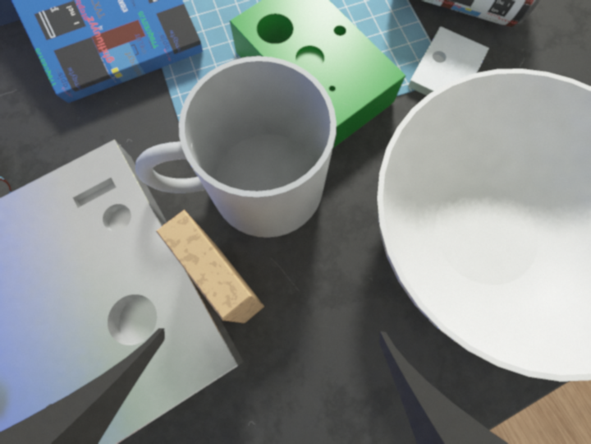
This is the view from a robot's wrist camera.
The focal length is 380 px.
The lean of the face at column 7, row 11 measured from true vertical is 0°.
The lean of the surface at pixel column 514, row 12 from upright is 7°.
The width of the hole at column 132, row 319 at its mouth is 1.2 inches.
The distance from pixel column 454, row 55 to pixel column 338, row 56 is 4.2 inches.
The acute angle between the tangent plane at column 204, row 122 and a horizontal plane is 90°.
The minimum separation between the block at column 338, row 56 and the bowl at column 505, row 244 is 1.5 inches.
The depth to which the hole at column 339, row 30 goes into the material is 0.3 inches.
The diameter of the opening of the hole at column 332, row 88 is 0.2 inches.
